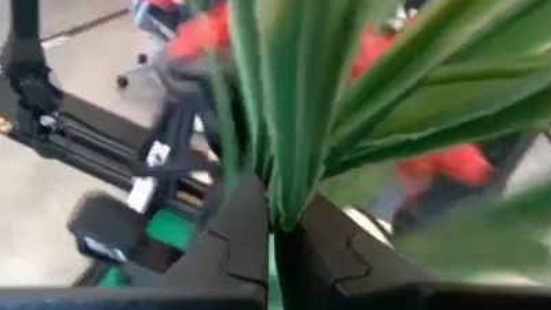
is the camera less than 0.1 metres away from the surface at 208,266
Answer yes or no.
yes
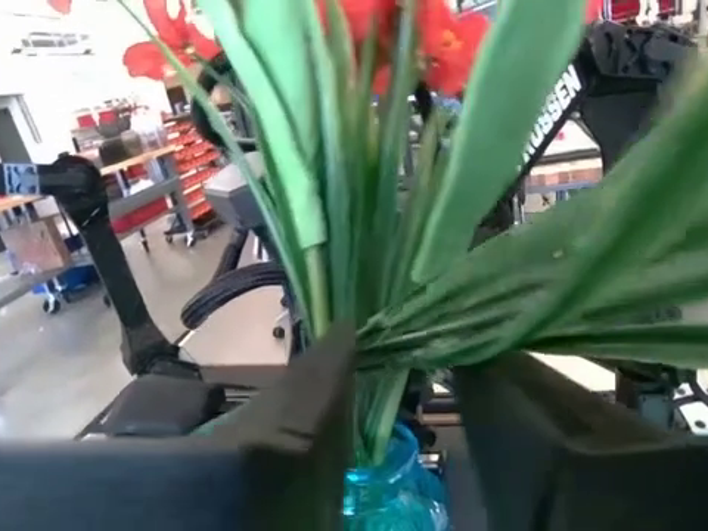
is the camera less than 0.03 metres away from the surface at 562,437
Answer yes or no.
no
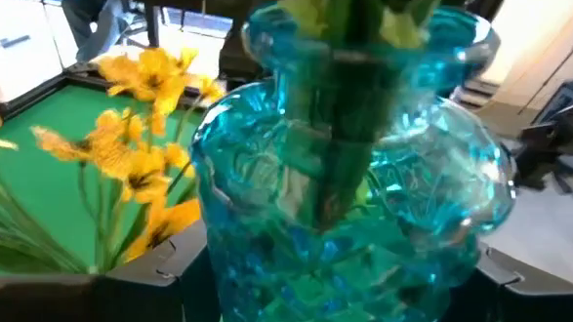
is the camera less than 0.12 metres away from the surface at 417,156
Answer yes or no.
yes
